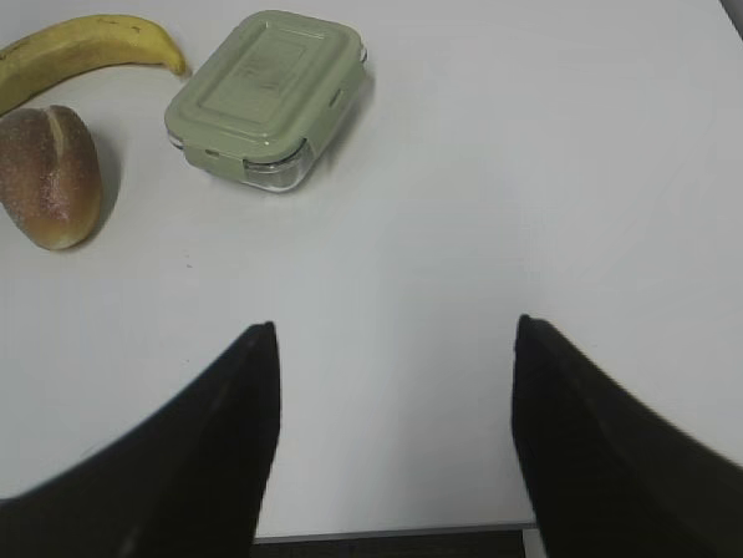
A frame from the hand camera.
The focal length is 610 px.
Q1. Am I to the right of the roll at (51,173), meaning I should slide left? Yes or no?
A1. Yes.

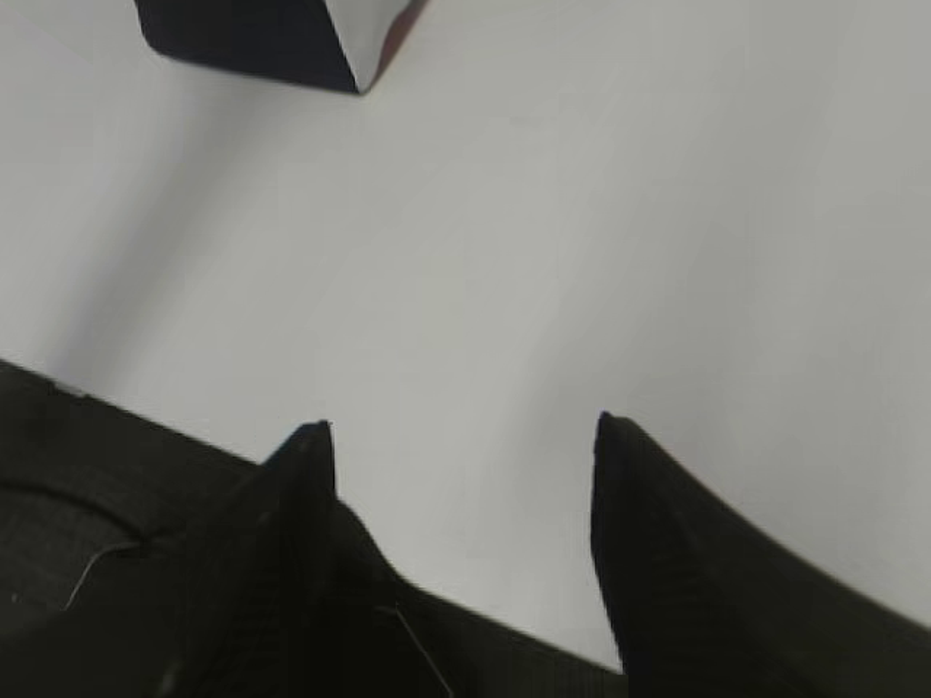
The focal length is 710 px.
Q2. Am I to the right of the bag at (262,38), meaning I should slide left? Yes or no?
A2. Yes.

